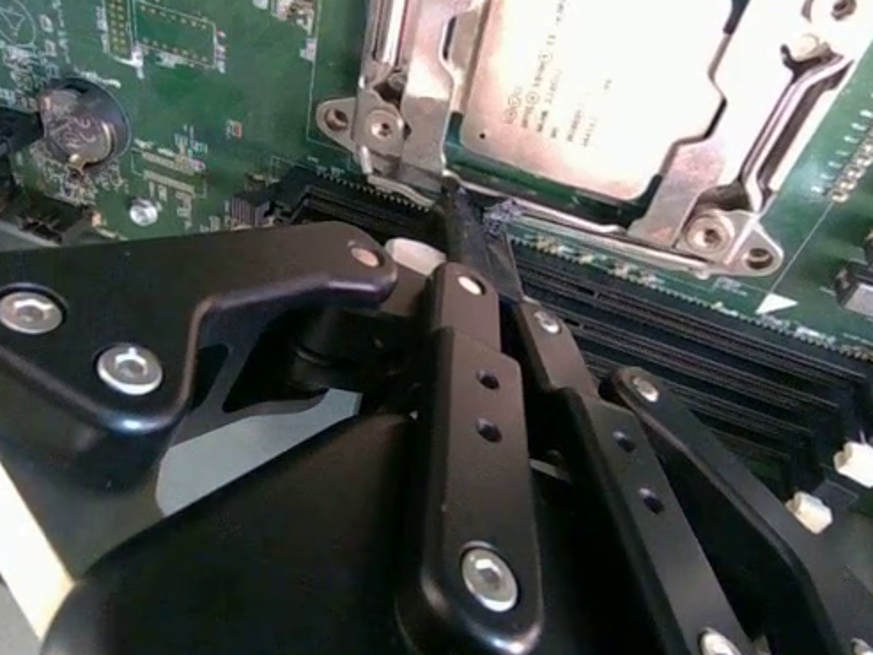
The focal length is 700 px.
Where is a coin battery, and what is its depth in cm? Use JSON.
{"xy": [78, 128], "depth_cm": 17.3}
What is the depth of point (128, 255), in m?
0.09
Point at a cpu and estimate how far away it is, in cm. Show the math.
Location: (599, 69)
Edges: (482, 43), (720, 106)
Apparent size = sqrt((720 - 482)^2 + (106 - 43)^2) = 246 px
True size: about 4.3 cm
Distance = focal length * true size / apparent size = 700 * 4.3 / 246 = 12.2 cm
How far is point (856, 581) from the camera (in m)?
0.09
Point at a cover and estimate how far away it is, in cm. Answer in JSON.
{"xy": [425, 15], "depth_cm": 12.8}
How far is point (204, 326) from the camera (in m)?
0.08
